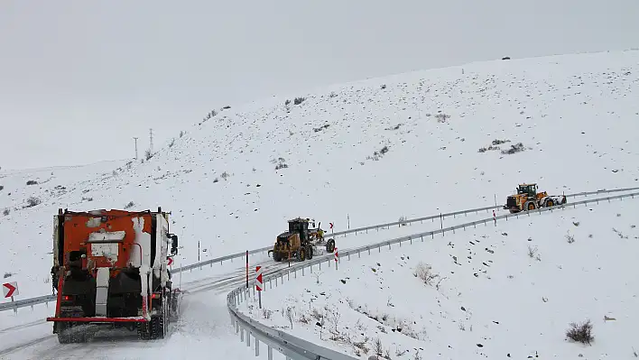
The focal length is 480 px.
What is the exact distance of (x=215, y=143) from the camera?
6944cm

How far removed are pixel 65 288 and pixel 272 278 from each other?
9.86m

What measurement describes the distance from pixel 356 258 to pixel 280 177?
25164 millimetres

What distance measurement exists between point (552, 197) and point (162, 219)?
34904 mm

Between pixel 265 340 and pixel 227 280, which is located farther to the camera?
pixel 227 280

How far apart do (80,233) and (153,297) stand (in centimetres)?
235

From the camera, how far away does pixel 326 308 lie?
714 inches

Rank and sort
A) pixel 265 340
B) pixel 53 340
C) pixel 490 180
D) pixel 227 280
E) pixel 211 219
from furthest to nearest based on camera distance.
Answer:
pixel 490 180 > pixel 211 219 > pixel 227 280 > pixel 53 340 > pixel 265 340

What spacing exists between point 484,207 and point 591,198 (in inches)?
348

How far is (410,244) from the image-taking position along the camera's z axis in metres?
28.8

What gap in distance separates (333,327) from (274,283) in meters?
5.53

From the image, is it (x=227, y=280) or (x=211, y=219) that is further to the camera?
(x=211, y=219)

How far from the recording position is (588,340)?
16.9 meters

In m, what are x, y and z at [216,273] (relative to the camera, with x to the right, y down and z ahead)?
(-5.69, 5.16, 26.28)

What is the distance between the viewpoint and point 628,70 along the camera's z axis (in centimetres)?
7312

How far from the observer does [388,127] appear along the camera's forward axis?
6506 centimetres

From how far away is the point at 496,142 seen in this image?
55344mm

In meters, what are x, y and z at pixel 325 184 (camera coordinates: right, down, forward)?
(0.59, 0.46, 48.31)

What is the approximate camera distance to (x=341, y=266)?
24.1 metres

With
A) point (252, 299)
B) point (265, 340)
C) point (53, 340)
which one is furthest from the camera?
point (252, 299)

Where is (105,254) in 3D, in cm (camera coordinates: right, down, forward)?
(-509, 178, 1135)

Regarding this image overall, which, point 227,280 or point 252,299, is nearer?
point 252,299

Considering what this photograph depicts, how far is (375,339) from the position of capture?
51.9 ft
